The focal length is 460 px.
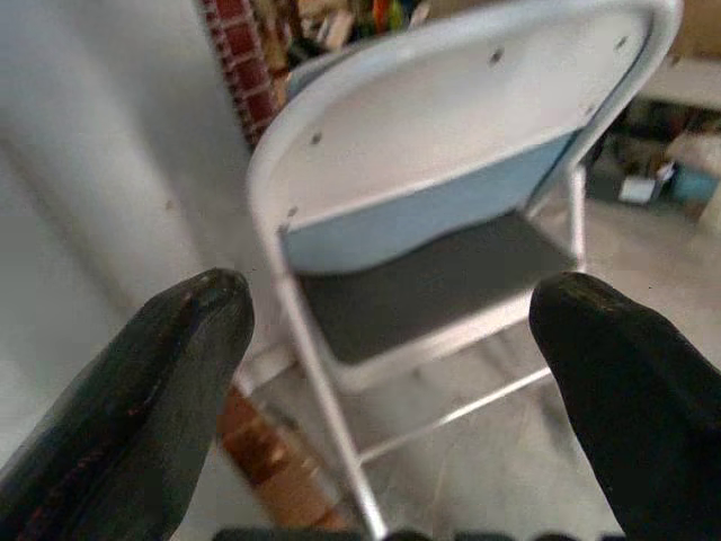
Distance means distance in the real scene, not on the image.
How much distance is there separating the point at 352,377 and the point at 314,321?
3.55 inches

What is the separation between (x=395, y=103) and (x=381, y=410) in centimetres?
72.9

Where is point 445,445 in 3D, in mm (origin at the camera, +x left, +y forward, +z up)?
(-157, 889, -344)

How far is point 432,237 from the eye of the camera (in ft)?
2.303

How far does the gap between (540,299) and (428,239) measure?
1.993 feet

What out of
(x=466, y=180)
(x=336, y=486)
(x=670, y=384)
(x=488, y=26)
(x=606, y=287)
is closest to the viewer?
(x=670, y=384)

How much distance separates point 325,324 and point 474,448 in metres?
0.452

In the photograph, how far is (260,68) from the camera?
0.716 m

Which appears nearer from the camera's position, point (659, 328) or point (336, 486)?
point (659, 328)

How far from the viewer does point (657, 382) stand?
0.065m

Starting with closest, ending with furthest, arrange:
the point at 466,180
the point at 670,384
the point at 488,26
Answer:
the point at 670,384 → the point at 488,26 → the point at 466,180

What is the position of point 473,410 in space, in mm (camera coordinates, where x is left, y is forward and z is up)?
(-220, 926, -287)

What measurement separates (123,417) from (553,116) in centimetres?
53.1

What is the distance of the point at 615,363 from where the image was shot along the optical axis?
0.242 feet

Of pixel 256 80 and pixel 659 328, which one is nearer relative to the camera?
pixel 659 328

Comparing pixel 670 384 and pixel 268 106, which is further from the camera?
pixel 268 106

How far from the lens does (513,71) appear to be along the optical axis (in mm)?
402

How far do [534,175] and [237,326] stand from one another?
63.7 cm

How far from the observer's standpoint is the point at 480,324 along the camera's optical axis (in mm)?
651

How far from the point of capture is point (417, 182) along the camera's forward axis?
19.52 inches

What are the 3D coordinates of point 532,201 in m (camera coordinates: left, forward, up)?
(-0.257, 0.703, 0.104)

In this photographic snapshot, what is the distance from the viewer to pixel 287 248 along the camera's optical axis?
0.534m

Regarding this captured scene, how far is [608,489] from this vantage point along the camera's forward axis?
76mm
